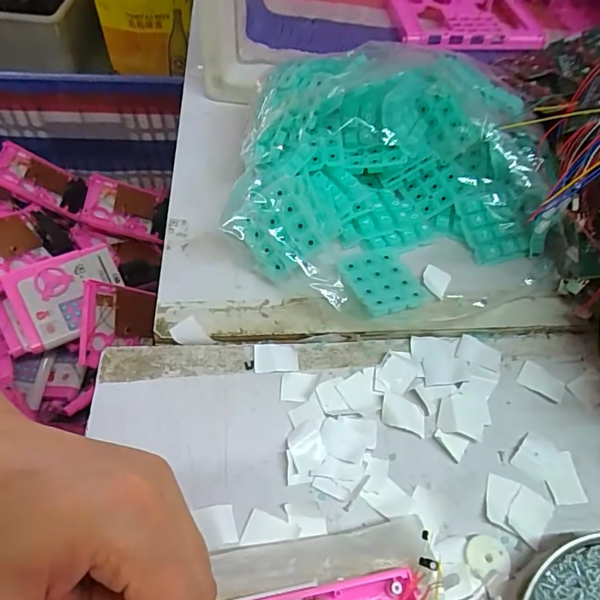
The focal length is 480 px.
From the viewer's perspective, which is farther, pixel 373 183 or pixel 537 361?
pixel 373 183

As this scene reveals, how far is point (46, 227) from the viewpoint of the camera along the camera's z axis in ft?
2.730

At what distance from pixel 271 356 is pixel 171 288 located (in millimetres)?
89

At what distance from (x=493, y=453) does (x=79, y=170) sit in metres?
1.096

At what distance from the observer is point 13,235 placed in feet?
2.626

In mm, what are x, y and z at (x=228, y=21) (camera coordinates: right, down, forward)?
(-68, -262, 451)

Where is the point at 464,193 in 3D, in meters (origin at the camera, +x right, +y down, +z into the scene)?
(0.133, -0.086, 0.389)

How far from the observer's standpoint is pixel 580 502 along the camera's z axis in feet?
0.928

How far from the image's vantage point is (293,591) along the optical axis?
0.214 metres

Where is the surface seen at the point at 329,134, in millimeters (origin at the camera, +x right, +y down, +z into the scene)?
(23, -128, 372)

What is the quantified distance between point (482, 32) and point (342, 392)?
1.513 feet

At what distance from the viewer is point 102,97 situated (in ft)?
3.221

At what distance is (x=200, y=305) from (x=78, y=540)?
20.3cm

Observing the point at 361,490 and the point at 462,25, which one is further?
the point at 462,25

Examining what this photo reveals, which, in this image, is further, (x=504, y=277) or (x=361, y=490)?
(x=504, y=277)

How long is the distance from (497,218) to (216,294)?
0.751ft

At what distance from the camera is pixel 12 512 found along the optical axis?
0.501 feet

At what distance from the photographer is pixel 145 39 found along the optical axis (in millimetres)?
1491

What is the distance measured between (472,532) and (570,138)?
0.901 feet

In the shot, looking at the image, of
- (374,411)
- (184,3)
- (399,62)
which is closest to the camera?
(374,411)

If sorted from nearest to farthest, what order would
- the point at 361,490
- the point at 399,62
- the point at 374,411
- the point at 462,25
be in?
the point at 361,490 < the point at 374,411 < the point at 399,62 < the point at 462,25

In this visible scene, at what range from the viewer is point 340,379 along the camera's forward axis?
1.050ft

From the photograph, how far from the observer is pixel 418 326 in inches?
13.40
